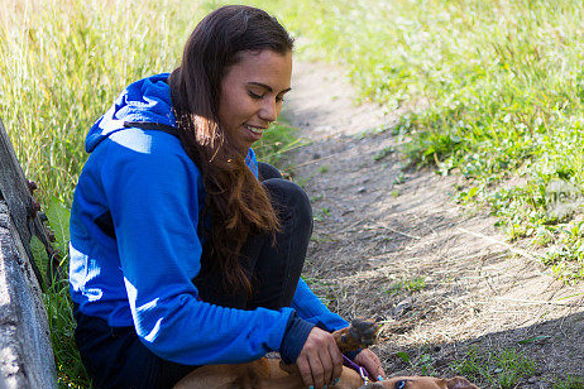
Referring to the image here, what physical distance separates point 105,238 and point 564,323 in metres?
1.92

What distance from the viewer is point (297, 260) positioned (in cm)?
273

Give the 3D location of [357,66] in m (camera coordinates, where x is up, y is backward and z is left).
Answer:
(1.22, -6.98, -0.62)

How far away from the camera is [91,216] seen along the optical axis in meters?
2.43

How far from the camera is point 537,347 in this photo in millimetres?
2992

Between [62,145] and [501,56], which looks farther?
[501,56]

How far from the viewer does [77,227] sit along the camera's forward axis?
2521mm

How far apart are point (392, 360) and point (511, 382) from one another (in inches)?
20.7

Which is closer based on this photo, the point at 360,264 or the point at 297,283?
the point at 297,283

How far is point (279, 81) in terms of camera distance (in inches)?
101

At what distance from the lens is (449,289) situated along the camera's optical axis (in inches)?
140

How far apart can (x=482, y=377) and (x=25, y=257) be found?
6.15 feet

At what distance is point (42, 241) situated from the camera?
10.8 ft

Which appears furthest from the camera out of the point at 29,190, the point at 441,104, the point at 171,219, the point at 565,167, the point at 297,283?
the point at 441,104

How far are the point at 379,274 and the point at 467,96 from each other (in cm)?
184

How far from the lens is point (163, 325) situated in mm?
2165

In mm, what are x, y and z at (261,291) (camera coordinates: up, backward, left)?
(-354, -2702, 112)

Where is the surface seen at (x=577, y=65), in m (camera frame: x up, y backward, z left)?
(0.85, -4.79, -1.88)

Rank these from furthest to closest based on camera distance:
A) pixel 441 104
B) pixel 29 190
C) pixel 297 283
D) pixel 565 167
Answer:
pixel 441 104, pixel 565 167, pixel 29 190, pixel 297 283

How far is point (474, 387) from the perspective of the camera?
8.17 feet

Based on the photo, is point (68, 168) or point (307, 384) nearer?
point (307, 384)

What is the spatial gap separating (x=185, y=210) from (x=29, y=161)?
208 centimetres

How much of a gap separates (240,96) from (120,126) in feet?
1.36
